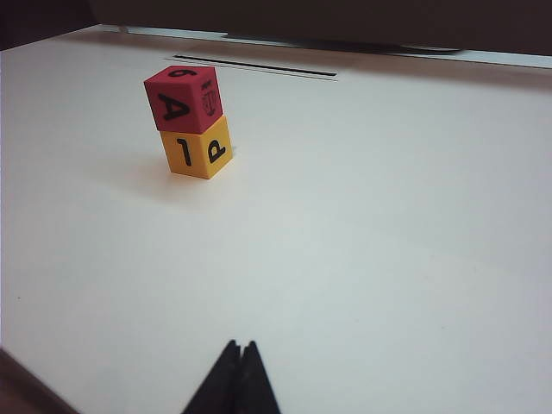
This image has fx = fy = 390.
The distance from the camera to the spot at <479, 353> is 230 mm.
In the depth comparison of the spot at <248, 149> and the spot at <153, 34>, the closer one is the spot at <248, 149>.
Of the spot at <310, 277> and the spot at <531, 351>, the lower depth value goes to the spot at <531, 351>.
